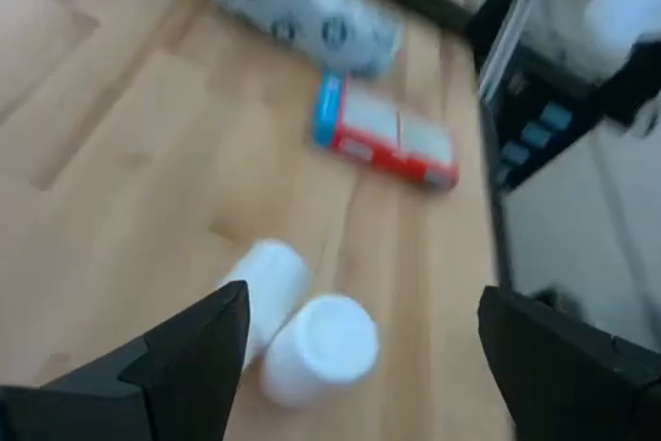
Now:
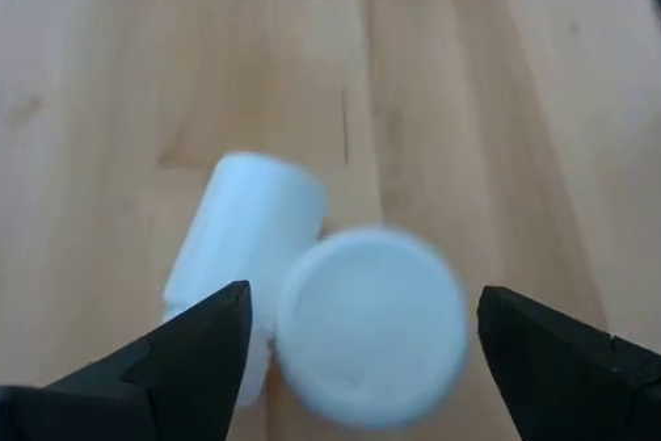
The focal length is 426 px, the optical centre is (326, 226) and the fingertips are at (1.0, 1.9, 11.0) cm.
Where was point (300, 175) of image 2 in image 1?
[306, 266]
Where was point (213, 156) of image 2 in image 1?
[246, 235]
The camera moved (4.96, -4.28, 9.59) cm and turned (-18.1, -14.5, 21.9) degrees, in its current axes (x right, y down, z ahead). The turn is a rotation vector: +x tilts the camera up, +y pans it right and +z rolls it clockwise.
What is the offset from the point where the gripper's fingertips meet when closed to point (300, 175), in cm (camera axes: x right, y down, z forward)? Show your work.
Match in image 1: (306, 266)
Lens distortion: small
Corrected for the turn = (306, 266) rotated by (18.1, 14.5, -21.9) degrees = (405, 115)
Shift in x = 405 - 300 = 105 px
Pixels from centre = 405 - 326 = 79 px
Depth = (focal length * move right - pixels from centre * move ahead) / shift = (426 * 4.96 - 79 * 9.59) / 105 = (2112.96 - 757.61) / 105 = 1355.35 / 105 = 12.9 cm
Right of the camera = (x - centre x) * depth / focal length = (300 - 326) * 12.9 / 426 = -0.8 cm
Down from the camera = (y - centre y) * depth / focal length = (175 - 226) * 12.9 / 426 = -1.5 cm
From the fingertips = (right, down, depth) - fingertips = (-0.8, -1.5, 12.9) - (1.0, 1.9, 11.0) = (-1.8, -3.4, 1.9) cm
Would the fingertips close on that exact spot? no
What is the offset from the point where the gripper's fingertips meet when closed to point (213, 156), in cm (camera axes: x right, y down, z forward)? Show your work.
Match in image 1: (246, 235)
Lens distortion: small
Corrected for the turn = (246, 235) rotated by (18.1, 14.5, -21.9) degrees = (335, 110)
Shift in x = 335 - 213 = 122 px
Pixels from centre = 335 - 326 = 9 px
Depth = (focal length * move right - pixels from centre * move ahead) / shift = (426 * 4.96 - 9 * 9.59) / 122 = (2112.96 - 86.31) / 122 = 2026.65 / 122 = 16.6 cm
Right of the camera = (x - centre x) * depth / focal length = (213 - 326) * 16.6 / 426 = -4.4 cm
Down from the camera = (y - centre y) * depth / focal length = (156 - 226) * 16.6 / 426 = -2.7 cm
From the fingertips = (right, down, depth) - fingertips = (-4.4, -2.7, 16.6) - (1.0, 1.9, 11.0) = (-5.4, -4.6, 5.6) cm
Would the fingertips close on that exact spot? no
